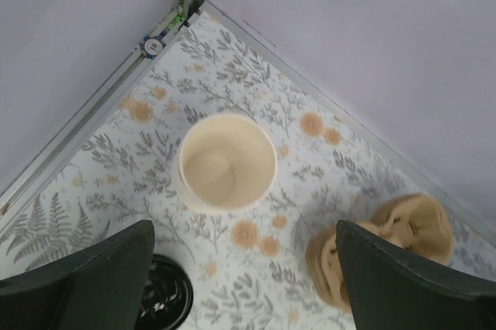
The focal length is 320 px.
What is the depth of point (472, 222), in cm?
57.4
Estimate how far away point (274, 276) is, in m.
0.461
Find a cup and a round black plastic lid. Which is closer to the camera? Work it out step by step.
Cup: pixel (224, 161), depth ≈ 39.8 cm
Round black plastic lid: pixel (168, 292), depth ≈ 35.8 cm
Compare the depths: 35.8 < 39.8
Closer to the camera: round black plastic lid
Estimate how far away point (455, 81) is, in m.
0.372
